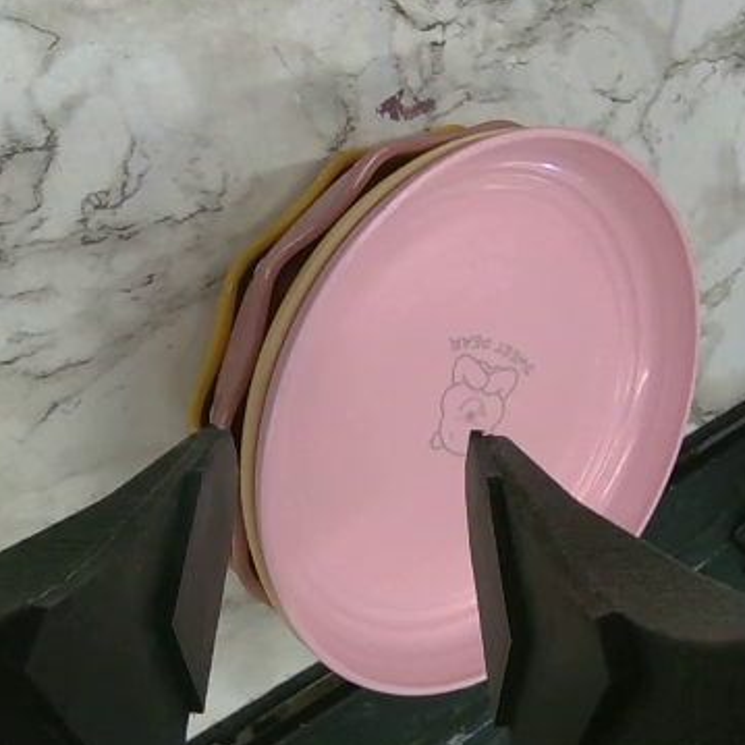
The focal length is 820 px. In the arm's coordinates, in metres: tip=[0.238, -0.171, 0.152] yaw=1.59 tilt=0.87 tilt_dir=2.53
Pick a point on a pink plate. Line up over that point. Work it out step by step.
Pink plate: at (515, 297)
Where the gripper would land: (118, 338)
Error right in the image ≈ 0.127 m
Error up in the image ≈ 0.008 m
Image right, in the arm's axes = (cos(yaw), sin(yaw)) = (cos(1.59), sin(1.59)) = (-0.019, 1.000)
Image up, in the arm's axes = (-sin(yaw), cos(yaw)) = (-1.000, -0.019)
Move = error right * image right + error up * image up = 0.127 * (-0.019, 1.000) + 0.008 * (-1.000, -0.019) = (-0.010, 0.127) m
New position = tip + move = (0.238, -0.171) + (-0.010, 0.127) = (0.228, -0.044) m
Distance to move = sqrt((-0.010)^2 + 0.127^2) = 0.127 m
Lined up already (within 0.02 m)? 0.127 >= 0.02, so no
